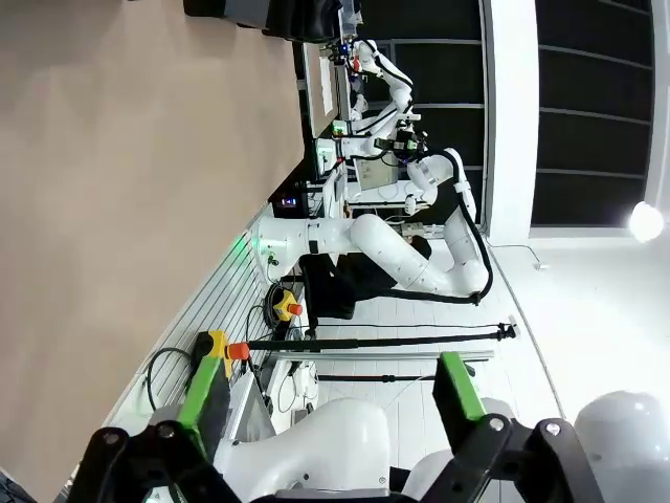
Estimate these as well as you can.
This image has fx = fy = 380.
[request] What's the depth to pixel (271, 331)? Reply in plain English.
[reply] That's 124.3cm.
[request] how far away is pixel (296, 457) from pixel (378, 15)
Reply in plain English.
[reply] About 424.4cm.
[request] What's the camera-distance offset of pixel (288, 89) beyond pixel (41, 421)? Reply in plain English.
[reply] Close to 81.4cm.
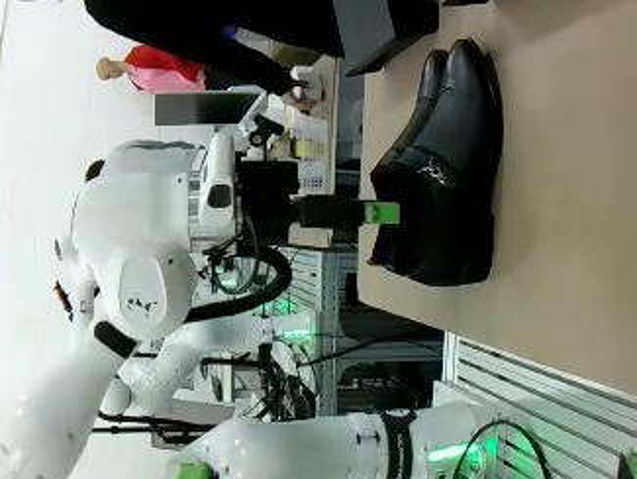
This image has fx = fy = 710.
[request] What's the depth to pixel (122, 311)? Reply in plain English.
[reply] That's 72.9cm.
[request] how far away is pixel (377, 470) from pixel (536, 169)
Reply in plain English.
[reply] About 53.3cm.
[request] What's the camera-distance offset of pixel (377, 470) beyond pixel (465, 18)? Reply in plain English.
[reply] Close to 16.5cm.
